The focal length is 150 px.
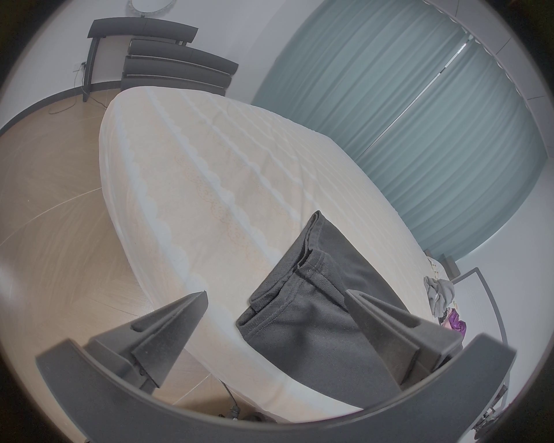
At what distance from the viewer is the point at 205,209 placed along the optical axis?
0.140 meters

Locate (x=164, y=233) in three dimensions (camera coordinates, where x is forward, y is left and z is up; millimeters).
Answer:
(109, 94, -10)

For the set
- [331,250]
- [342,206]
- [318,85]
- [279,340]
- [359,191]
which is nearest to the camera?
[279,340]

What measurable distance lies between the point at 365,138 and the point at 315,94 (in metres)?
0.823

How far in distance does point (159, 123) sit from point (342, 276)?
0.347m

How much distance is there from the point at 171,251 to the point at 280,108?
233.0 centimetres

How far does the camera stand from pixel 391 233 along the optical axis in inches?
19.79

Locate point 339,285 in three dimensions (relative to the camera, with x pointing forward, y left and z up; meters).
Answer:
(0.160, -0.073, -0.074)

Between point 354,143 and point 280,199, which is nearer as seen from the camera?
point 280,199

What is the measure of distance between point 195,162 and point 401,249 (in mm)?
704

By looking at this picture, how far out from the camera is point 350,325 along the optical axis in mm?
134

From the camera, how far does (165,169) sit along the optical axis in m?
0.137

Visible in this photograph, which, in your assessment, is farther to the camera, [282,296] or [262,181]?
[262,181]

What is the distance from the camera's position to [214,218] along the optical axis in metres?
0.141

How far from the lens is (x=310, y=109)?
1559 mm

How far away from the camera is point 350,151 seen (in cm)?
144.7

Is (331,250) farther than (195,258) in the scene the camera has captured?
Yes

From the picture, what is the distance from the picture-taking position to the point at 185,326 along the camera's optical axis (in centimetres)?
6.5

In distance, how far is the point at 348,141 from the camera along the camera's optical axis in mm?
1424

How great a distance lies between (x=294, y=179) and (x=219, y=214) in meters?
0.174

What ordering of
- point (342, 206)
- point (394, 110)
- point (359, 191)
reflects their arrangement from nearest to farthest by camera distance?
point (342, 206), point (359, 191), point (394, 110)

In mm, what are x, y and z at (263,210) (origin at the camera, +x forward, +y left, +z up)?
(184, 16, 14)

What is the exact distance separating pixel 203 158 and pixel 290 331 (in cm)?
21.6
